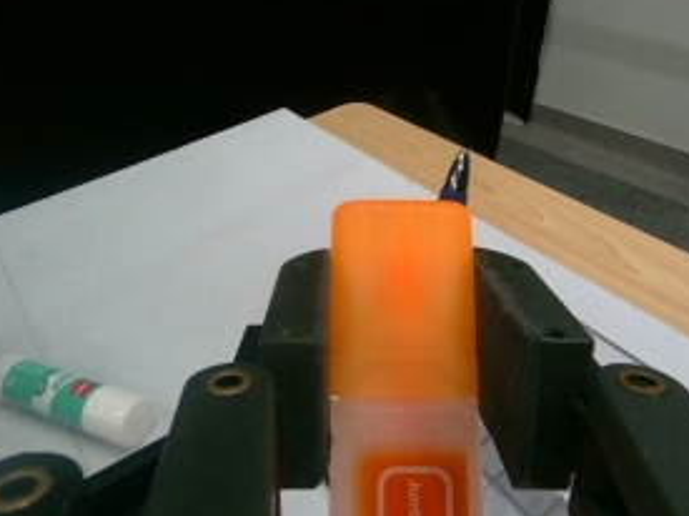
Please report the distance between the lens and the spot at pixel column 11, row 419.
11.8 inches
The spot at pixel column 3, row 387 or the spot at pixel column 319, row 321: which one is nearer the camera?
The spot at pixel column 319, row 321
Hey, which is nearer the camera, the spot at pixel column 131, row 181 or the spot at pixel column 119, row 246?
The spot at pixel column 119, row 246
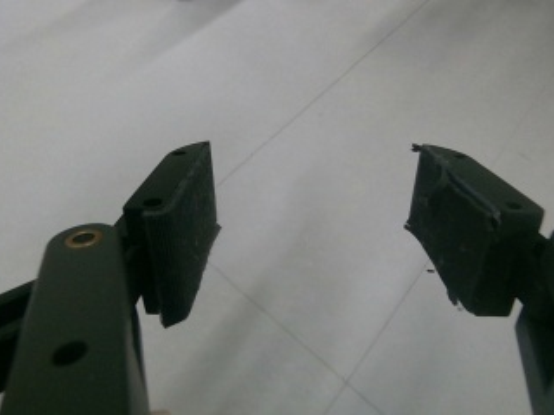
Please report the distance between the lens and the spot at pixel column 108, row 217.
6.4 inches
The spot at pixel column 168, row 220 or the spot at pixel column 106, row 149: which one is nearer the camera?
The spot at pixel column 168, row 220
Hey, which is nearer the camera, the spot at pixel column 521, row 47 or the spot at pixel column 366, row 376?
The spot at pixel column 366, row 376
